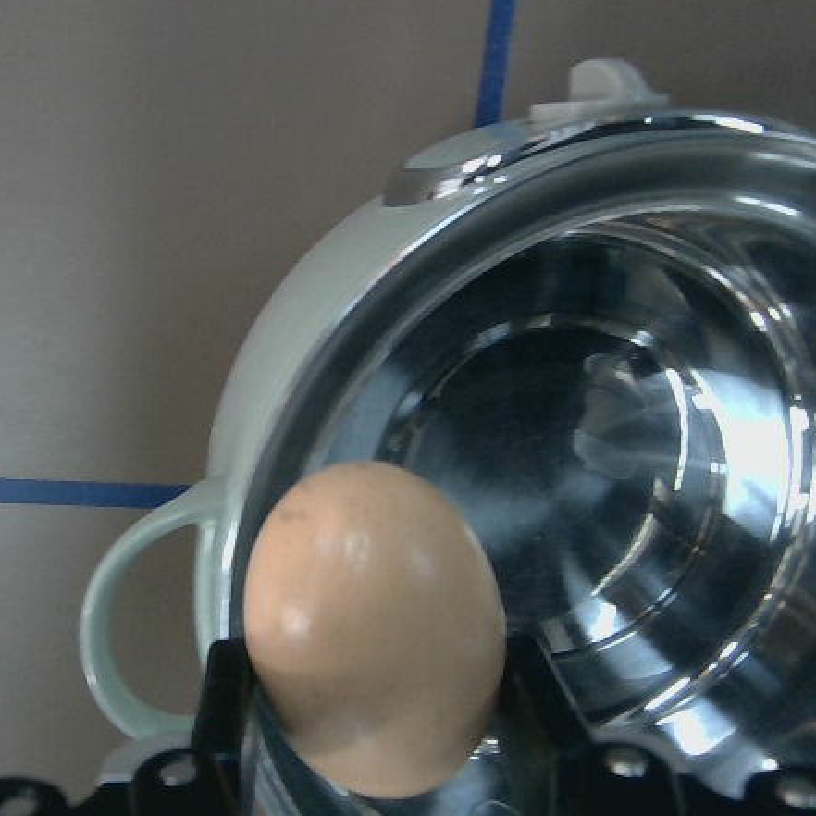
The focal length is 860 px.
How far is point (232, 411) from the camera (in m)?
0.264
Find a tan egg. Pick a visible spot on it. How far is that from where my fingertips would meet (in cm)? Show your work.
Where the fingertips would meet: pixel (373, 690), depth ≈ 16.0 cm
Tan egg: pixel (372, 609), depth ≈ 13.3 cm
Forward = object depth - fingertip depth = 13.3 - 16.0 = -2.7 cm
Right of the fingertips ≈ -0.2 cm
Down from the fingertips ≈ -2.2 cm
Straight-line distance = √(forward² + right² + down²) = √((-2.7)² + (-0.2)² + (-2.2)²) = 3.5 cm
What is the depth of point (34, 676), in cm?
35.5
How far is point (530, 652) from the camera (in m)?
0.147
